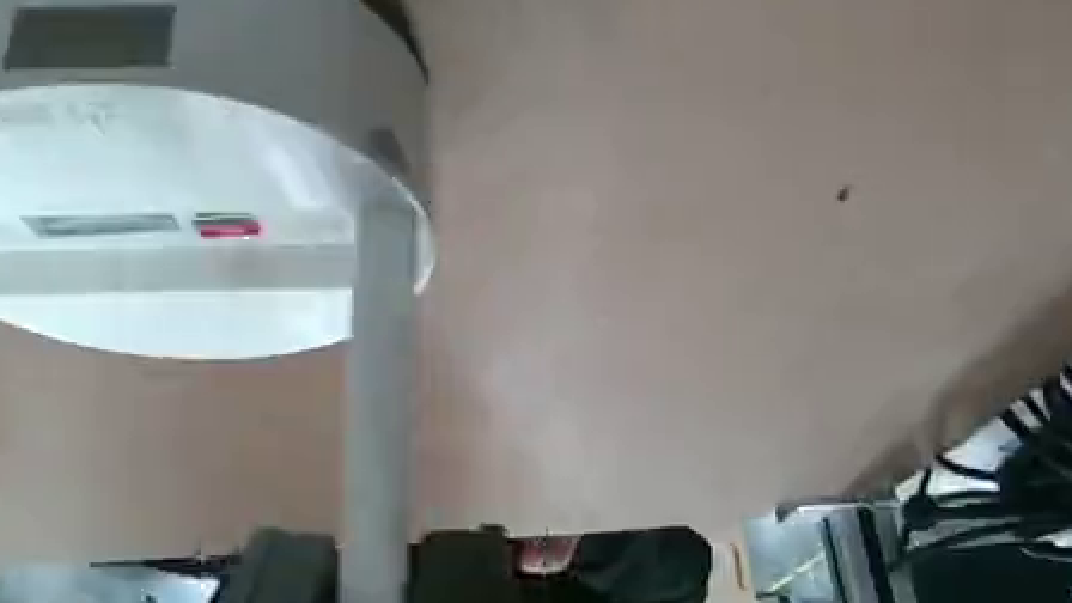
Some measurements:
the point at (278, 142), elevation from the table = 4 cm.
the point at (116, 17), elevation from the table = 2 cm.
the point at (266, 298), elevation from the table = 4 cm.
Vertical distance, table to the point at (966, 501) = 2 cm.
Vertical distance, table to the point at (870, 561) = 4 cm.
